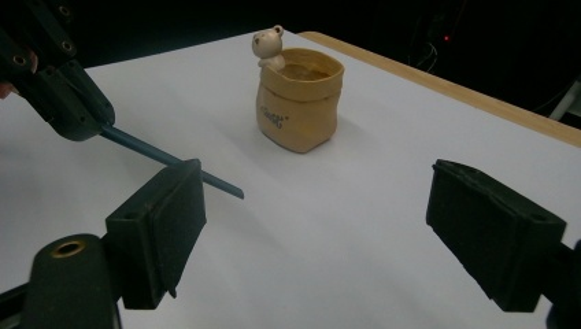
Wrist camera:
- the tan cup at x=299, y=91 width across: 7 cm.
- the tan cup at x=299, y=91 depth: 25 cm.
